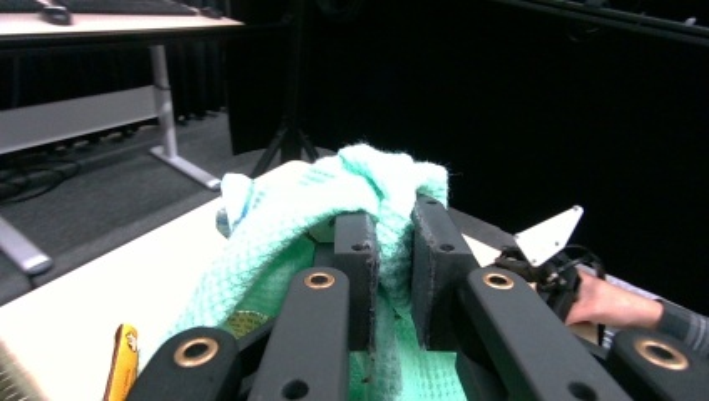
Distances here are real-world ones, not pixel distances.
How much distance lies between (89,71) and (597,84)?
6.588 feet

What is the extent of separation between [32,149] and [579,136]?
233.1 cm

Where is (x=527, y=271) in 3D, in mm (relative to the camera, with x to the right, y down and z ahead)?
(228, 93, 477)

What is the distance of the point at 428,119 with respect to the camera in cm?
138.4

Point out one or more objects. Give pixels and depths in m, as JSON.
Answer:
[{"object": "cloth", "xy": [335, 209], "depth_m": 0.096}]

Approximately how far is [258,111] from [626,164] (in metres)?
1.470

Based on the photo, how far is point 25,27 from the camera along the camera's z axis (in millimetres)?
892

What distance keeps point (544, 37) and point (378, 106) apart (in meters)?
0.641

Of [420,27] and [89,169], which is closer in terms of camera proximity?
[420,27]

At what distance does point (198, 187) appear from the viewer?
5.876ft

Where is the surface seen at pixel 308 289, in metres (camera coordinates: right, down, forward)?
(-0.009, 0.016, 0.067)

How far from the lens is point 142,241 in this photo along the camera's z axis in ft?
1.666

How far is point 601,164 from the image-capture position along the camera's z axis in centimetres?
109.4

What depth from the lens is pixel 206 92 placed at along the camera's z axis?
7.928ft

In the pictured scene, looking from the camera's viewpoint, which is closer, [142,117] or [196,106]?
[142,117]

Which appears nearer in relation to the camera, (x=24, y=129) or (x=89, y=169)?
(x=24, y=129)

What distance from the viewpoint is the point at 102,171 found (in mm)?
1780

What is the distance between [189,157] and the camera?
2019 mm
